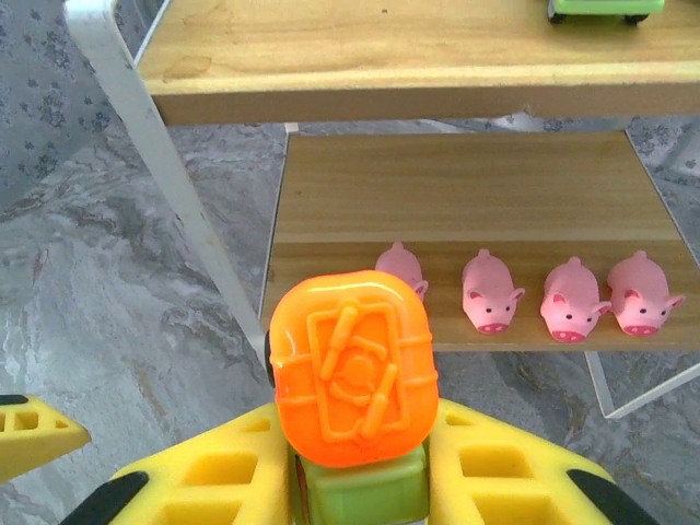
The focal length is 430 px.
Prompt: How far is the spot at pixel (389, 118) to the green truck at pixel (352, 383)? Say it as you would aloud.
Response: Nine centimetres.

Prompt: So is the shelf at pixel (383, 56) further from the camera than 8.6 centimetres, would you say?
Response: Yes.

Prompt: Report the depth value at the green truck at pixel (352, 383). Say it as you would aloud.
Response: Six centimetres.

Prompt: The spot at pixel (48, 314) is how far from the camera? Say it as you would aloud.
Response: Forty-six centimetres.

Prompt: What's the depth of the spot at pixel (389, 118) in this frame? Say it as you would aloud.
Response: Thirteen centimetres.

